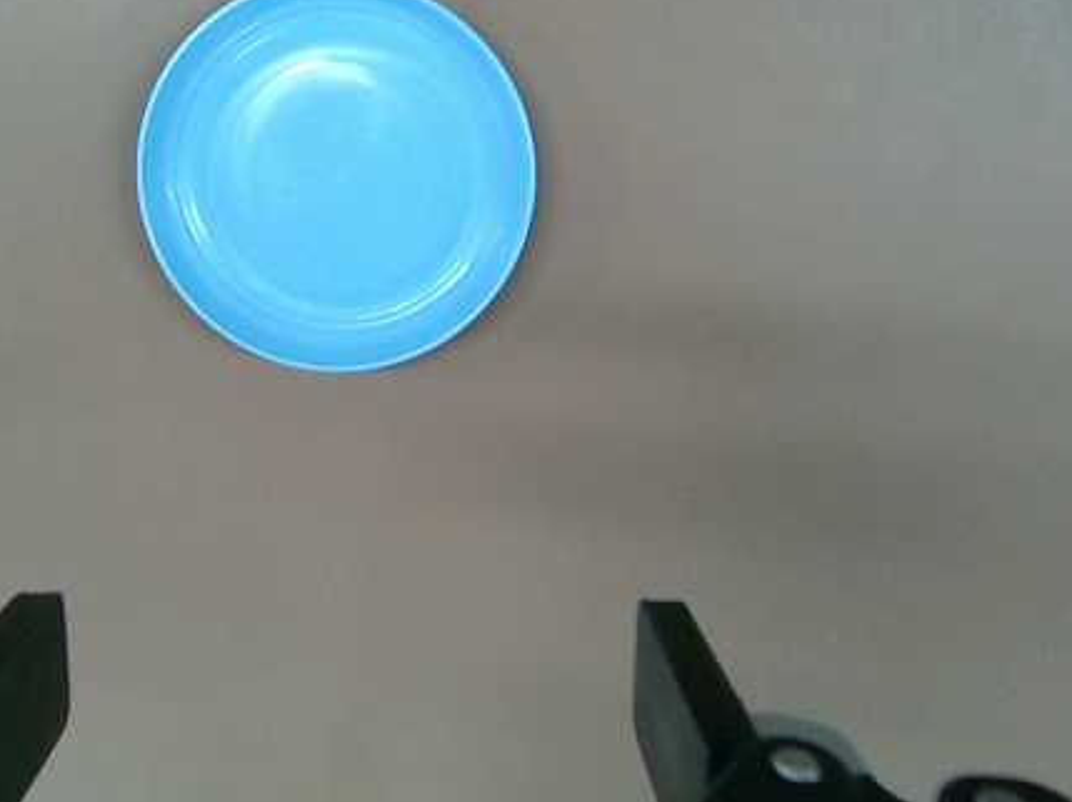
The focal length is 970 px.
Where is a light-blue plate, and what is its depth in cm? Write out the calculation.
Pixel: (336, 143)
Edges: (138, 173), (533, 173)
Size in pixels = 533 - 138 = 395 px
Real size ≈ 19.9 cm
Distance from the camera = focal length · real size / size in pixels = 970 · 19.9 / 395 = 48.9 cm
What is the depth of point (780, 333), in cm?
52.0
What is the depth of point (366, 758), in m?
0.567
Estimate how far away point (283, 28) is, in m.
0.483
